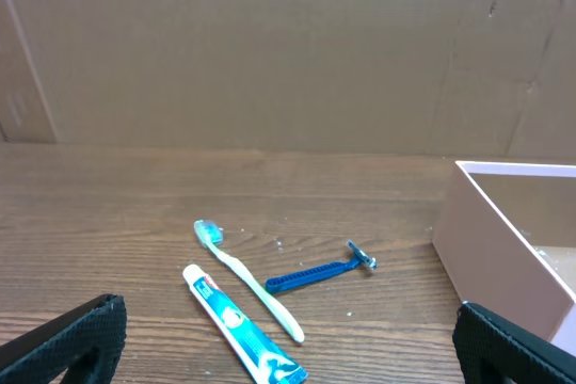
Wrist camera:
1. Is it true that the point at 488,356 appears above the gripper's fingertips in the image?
No.
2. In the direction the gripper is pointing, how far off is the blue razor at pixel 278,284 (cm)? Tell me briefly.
Around 18.0 cm to go.
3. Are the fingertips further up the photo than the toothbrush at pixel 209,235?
No.
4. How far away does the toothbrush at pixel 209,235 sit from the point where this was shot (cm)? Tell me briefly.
38.2 cm.
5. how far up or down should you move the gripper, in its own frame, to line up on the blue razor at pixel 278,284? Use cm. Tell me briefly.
The gripper should go 14.4 cm down.
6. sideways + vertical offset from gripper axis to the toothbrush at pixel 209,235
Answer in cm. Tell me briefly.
Shift 8.7 cm to the left and 13.7 cm down.
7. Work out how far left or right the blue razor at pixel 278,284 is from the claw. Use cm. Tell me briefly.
I'd say 0.9 cm to the left.
